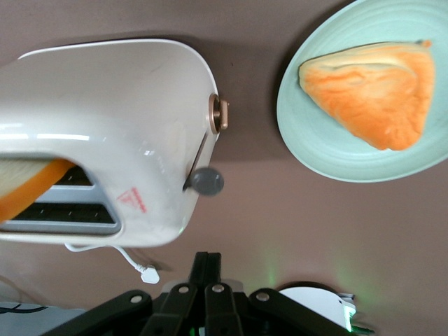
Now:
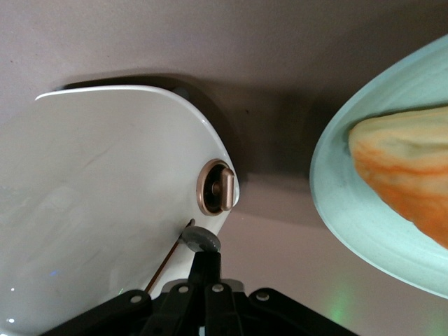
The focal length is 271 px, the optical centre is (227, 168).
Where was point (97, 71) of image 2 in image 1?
[102, 33]
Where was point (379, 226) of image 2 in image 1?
[312, 142]
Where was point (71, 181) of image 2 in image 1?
[142, 79]
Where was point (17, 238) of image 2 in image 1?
[127, 101]
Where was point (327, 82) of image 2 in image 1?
[285, 40]
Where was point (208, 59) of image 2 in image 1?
[210, 24]
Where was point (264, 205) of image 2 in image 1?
[231, 148]
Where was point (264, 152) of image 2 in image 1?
[238, 97]
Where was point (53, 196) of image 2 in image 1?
[135, 85]
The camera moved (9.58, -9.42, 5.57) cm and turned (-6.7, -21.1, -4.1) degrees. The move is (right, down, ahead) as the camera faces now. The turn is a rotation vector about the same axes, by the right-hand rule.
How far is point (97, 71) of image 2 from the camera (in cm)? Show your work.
Match in image 1: (102, 33)
Lens distortion: small
Without the rotation = (102, 33) rotated by (6.7, 21.1, 4.1) degrees = (216, 0)
Disparity in x = 216 - 97 = 119 px
Pixels from centre = 216 - 227 = -11 px
Depth = (focal length * move right - pixels from centre * move ahead) / disparity = (271 * 9.58 - (-11) * 5.57) / 119 = (2596.18 - (-61.27)) / 119 = 2657.45 / 119 = 22.3 cm
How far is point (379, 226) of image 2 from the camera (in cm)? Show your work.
Match in image 1: (312, 142)
Lens distortion: small
Without the rotation = (312, 142) rotated by (6.7, 21.1, 4.1) degrees = (450, 111)
Disparity in y = 111 - 226 = -115 px
Pixels from centre = 111 - 168 = -57 px
Depth = (focal length * move down - pixels from centre * move ahead) / disparity = (271 * (-9.42) - (-57) * 5.57) / (-115) = (-2552.82 - (-317.49)) / (-115) = -2235.33 / (-115) = 19.4 cm
